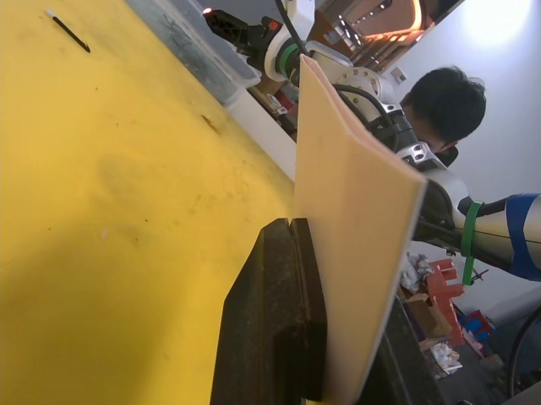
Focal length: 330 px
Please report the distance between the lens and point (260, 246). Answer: 75 mm
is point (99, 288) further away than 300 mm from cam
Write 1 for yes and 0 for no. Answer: 0
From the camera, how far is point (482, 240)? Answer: 324 mm
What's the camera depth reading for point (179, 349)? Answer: 164 mm
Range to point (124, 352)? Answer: 142 mm
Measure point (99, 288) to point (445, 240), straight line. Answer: 331 mm
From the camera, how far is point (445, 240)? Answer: 353 mm
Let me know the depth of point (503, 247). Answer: 309 mm
